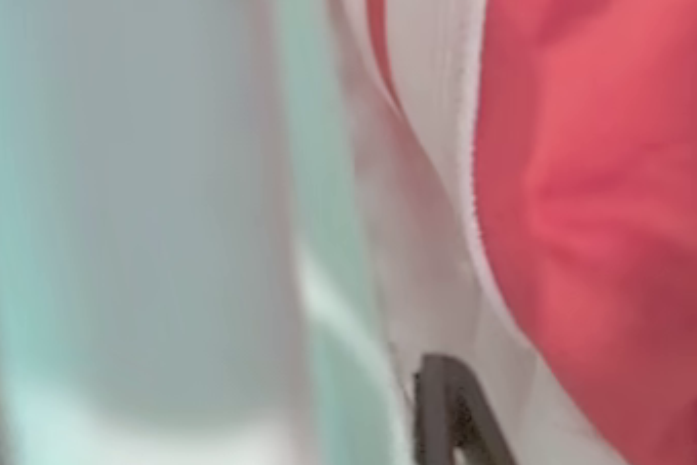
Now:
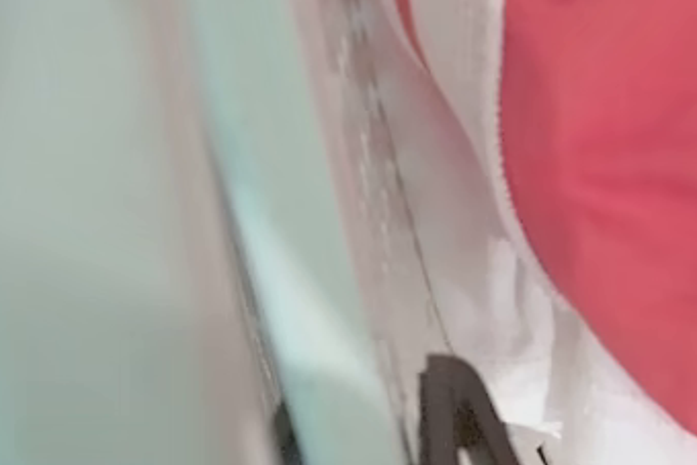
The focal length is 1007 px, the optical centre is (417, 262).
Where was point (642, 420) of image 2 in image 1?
moved
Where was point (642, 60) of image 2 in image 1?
moved
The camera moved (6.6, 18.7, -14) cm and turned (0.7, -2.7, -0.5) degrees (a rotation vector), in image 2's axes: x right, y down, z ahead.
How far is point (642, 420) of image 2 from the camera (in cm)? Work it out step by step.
In image 1: it moved, so can't triangulate
Estimated depth ≈ 16.6 cm
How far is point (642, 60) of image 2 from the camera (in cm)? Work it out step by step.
In image 1: it moved, so can't triangulate
Estimated depth ≈ 12.7 cm
